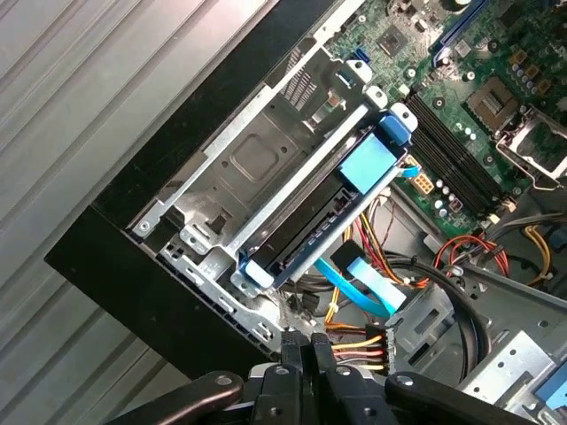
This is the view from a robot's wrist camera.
The distance of pixel (174, 343) from the disk at (312, 232) is about 9.1 centimetres.
In this image, pixel (430, 257) is behind pixel (213, 323) by roughly 18.7 centimetres.
Of the disk at (312, 232) and pixel (34, 207), the camera is farther from pixel (34, 207).
Measured from the camera, pixel (120, 312) is 16.9 centimetres away.
The range from the camera to pixel (416, 302) is 30.6 centimetres.
The 3D distance between pixel (213, 323) and pixel (271, 302) comes to 6.3 centimetres.
In the depth comparison of pixel (271, 302) and pixel (174, 343), the closer one is pixel (174, 343).
